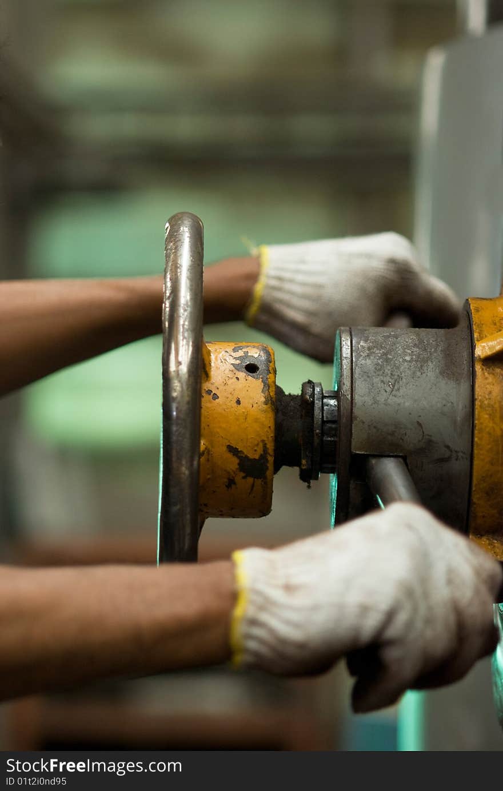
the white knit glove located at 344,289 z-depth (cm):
85.6
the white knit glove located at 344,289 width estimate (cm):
9.4
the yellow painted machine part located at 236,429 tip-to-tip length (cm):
10.4
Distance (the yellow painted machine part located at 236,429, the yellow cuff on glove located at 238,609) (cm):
13.1
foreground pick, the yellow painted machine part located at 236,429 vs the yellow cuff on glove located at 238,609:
yellow cuff on glove
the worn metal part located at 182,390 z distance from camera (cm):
60.3
